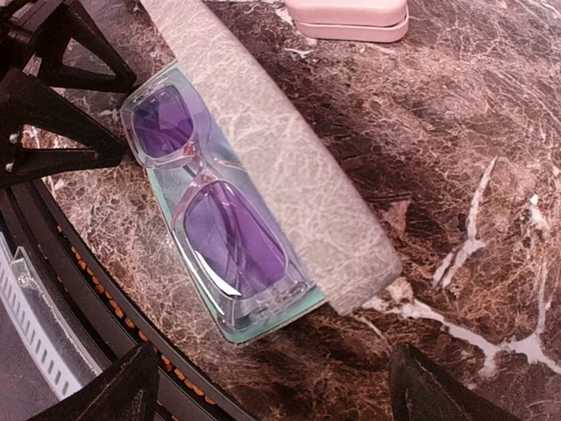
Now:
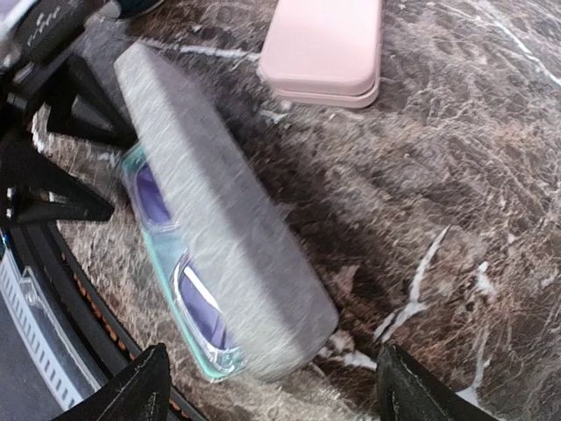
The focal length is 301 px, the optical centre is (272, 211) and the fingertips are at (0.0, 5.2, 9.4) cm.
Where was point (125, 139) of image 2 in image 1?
[126, 80]
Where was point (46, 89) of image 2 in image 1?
[47, 28]
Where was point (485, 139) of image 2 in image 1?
[517, 75]
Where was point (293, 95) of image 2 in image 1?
[320, 28]
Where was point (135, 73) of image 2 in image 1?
out of view
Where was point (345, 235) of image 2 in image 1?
[392, 168]
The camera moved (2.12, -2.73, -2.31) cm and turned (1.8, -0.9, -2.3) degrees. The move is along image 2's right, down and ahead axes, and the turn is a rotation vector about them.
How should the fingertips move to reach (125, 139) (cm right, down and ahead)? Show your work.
In image 1: (126, 80)
Lens distortion: too large to triangulate
Depth ≈ 19.6 cm
Right of the camera ≈ -10.6 cm
Down from the camera ≈ -5.2 cm
Offset = (right, down, depth) − fingertips = (-10.6, -5.2, 19.6) − (0.0, 5.2, 9.4) = (-10.6, -10.4, 10.2) cm
Is that point where the fingertips would close? no
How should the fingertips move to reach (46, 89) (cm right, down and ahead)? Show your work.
In image 1: (47, 28)
Lens distortion: too large to triangulate
Depth ≈ 14.4 cm
Right of the camera ≈ -14.4 cm
Down from the camera ≈ -7.8 cm
Offset = (right, down, depth) − fingertips = (-14.4, -7.8, 14.4) − (0.0, 5.2, 9.4) = (-14.4, -13.0, 5.0) cm
Is that point where the fingertips would close? no
